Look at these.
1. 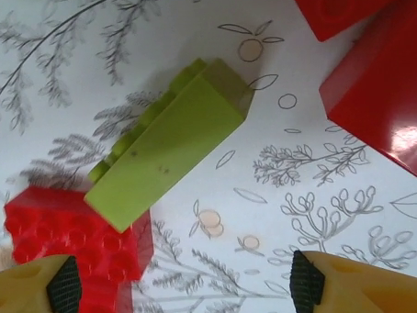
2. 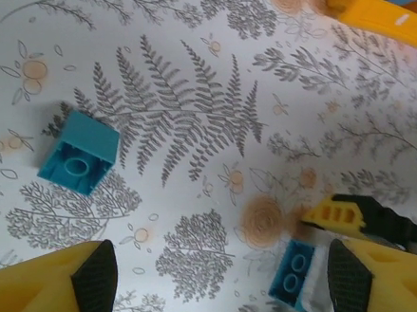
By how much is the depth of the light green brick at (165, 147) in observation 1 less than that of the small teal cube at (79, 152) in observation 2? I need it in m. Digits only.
0.090
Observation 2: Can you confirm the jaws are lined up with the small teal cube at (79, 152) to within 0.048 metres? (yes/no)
no
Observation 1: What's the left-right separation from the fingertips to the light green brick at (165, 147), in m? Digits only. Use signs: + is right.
-0.006
